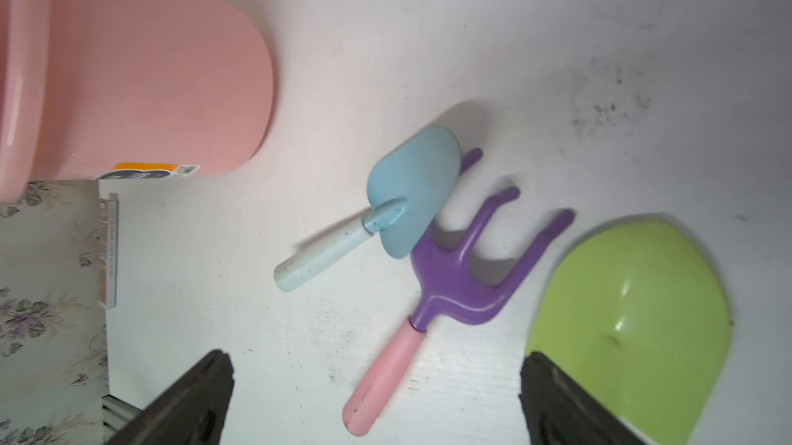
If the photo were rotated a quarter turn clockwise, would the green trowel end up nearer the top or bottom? Bottom
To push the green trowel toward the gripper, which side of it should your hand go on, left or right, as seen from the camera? Right
